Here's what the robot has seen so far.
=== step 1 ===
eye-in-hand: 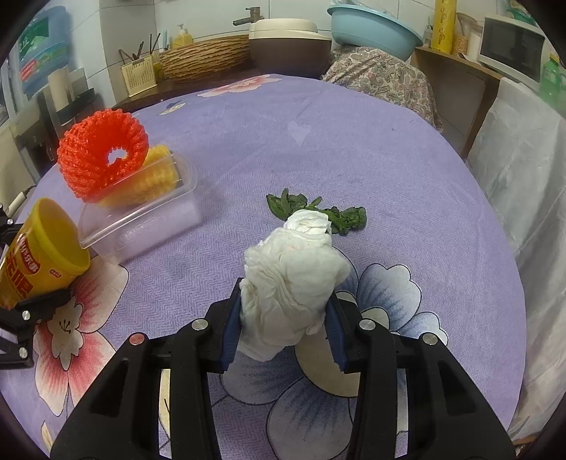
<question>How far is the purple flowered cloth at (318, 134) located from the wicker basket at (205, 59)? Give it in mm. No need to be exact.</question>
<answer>564 millimeters</answer>
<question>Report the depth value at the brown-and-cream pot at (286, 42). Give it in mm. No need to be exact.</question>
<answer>406 millimeters</answer>
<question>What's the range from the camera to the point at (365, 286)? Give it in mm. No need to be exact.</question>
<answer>127 millimeters</answer>
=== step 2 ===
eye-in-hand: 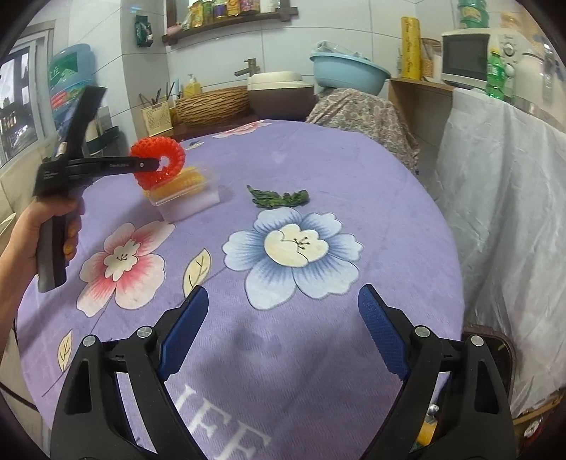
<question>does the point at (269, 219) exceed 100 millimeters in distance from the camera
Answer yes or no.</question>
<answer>Yes</answer>
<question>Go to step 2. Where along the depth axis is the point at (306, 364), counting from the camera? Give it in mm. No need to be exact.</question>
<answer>129 millimeters</answer>
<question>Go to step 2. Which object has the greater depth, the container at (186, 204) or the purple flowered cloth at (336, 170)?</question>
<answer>The purple flowered cloth</answer>
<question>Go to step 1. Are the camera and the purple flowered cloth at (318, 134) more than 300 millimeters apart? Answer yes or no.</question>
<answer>No</answer>
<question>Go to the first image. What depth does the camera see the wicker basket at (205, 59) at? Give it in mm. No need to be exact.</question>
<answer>489 millimeters</answer>
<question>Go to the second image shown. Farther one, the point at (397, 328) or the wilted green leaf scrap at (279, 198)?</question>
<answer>The wilted green leaf scrap at (279, 198)</answer>
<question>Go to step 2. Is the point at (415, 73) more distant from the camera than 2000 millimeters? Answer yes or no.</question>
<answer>No</answer>
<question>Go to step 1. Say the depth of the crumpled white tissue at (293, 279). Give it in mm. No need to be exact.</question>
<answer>95 millimeters</answer>
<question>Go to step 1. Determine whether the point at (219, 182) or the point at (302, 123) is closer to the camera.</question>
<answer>The point at (219, 182)</answer>
